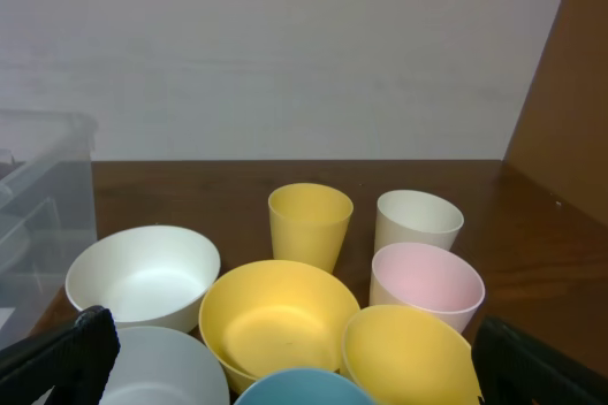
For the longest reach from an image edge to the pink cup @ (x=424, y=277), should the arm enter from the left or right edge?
Left

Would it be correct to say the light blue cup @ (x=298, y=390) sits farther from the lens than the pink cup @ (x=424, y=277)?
No

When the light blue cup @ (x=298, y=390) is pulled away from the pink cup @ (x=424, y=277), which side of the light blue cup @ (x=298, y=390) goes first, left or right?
Left

